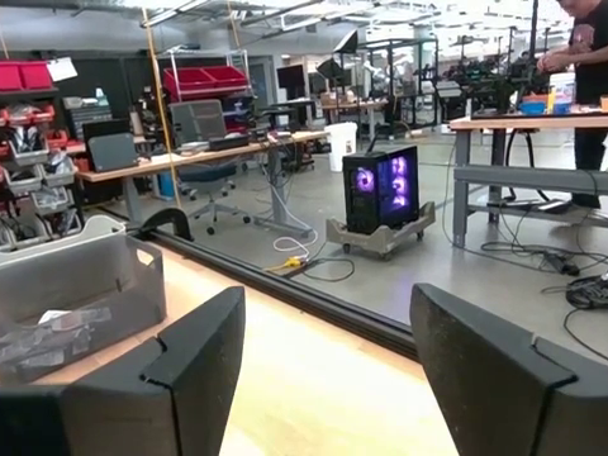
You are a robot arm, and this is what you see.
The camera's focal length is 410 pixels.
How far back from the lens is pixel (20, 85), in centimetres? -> It's 188.6 cm away.
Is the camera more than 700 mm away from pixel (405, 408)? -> no
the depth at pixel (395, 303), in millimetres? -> 1940 mm from the camera.
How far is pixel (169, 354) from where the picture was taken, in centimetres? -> Around 6.6 cm.
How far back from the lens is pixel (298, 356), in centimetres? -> Maybe 40.3 cm.
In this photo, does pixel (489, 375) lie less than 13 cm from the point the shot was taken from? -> yes
